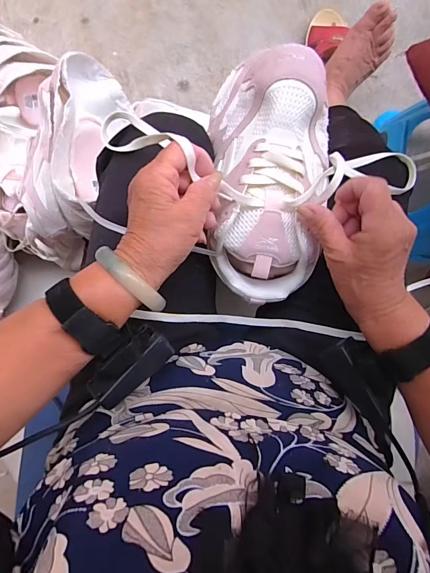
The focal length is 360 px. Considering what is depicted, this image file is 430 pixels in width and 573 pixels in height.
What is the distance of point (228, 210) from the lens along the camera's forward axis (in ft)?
1.05

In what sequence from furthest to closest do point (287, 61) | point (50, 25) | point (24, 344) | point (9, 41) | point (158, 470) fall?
1. point (50, 25)
2. point (9, 41)
3. point (287, 61)
4. point (24, 344)
5. point (158, 470)

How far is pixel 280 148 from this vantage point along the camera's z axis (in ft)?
1.05

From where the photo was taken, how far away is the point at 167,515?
18.9 centimetres

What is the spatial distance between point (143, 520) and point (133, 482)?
0.082 ft

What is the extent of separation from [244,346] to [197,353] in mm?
49

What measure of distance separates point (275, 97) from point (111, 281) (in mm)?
216

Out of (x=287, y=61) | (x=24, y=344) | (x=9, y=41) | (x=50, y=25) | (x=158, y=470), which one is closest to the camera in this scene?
(x=158, y=470)

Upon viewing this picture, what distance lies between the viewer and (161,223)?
25.8cm

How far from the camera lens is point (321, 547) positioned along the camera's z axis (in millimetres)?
199

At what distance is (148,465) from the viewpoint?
0.21 metres

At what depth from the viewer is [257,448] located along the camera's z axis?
0.24 m

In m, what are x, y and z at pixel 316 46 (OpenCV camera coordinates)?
(0.199, -0.472, 0.700)

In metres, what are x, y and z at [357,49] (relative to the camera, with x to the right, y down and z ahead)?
(0.240, -0.399, 0.602)

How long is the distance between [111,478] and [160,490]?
0.03m

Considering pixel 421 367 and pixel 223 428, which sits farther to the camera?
pixel 421 367

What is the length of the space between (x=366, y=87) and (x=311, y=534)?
0.84 metres

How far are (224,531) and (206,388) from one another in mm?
120

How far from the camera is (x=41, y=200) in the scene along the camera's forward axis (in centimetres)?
47.5

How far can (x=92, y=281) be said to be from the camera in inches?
9.99

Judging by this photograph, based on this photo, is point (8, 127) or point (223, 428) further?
point (8, 127)

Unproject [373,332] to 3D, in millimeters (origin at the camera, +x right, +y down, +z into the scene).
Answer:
(132, 38, 298)

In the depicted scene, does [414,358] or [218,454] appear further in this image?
[414,358]
